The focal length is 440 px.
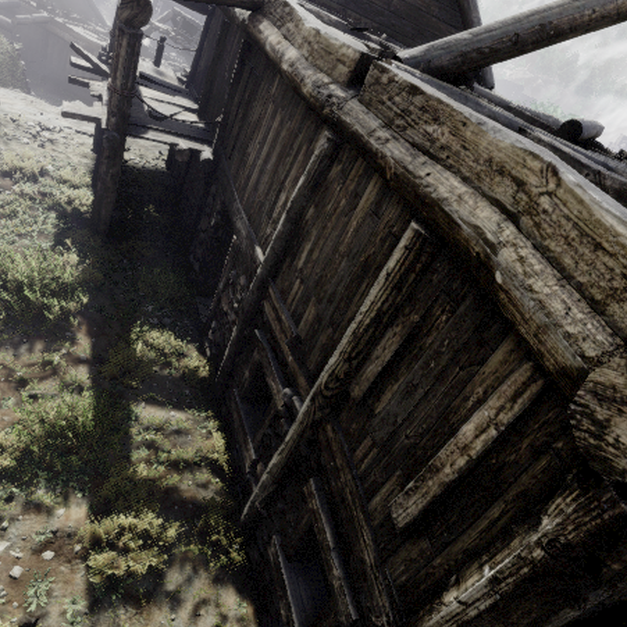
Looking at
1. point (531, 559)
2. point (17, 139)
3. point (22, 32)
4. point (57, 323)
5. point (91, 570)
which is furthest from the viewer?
point (22, 32)

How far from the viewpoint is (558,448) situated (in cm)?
258

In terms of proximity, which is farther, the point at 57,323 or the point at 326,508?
the point at 57,323

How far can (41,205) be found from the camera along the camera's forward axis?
34.3 feet

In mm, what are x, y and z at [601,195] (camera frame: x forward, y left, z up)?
(2861, -1742, 702)

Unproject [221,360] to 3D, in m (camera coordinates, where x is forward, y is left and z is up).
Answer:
(7.88, 1.66, -0.87)

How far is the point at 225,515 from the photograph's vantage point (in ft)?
19.2

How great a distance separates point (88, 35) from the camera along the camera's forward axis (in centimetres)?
2851

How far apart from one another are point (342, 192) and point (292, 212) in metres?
0.96

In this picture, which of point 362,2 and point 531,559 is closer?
point 531,559

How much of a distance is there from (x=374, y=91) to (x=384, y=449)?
3.69 metres

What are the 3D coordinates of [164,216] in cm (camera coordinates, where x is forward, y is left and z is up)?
(1198, 399, 255)

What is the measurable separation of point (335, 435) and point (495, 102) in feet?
33.8

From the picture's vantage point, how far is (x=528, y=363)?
283cm

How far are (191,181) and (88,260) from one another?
3.95m

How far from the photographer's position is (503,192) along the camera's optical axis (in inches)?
129

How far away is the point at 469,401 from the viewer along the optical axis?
3.19 m

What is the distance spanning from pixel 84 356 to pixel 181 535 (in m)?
3.55

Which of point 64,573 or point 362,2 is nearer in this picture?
point 64,573

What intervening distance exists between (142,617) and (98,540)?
1.08 meters

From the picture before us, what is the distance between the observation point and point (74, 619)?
175 inches

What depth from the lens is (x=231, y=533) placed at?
18.6 ft

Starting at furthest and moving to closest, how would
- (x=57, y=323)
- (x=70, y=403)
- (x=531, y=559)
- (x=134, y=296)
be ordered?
(x=134, y=296) → (x=57, y=323) → (x=70, y=403) → (x=531, y=559)
